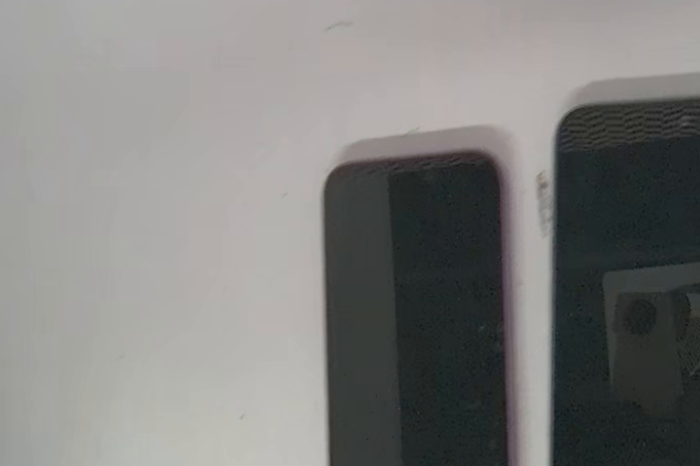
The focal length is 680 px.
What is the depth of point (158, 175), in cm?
29.6
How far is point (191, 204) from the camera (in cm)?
29.0
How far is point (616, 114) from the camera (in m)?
0.24
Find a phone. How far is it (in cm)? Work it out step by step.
Location: (419, 455)
Edge pixels: (327, 374), (505, 369)
Size in the image = sqrt((505 - 327)^2 + (374 - 369)^2) = 178 px
Actual size: about 6.7 cm
Distance = focal length * actual size / size in the image = 680 * 6.7 / 178 = 25.6 cm
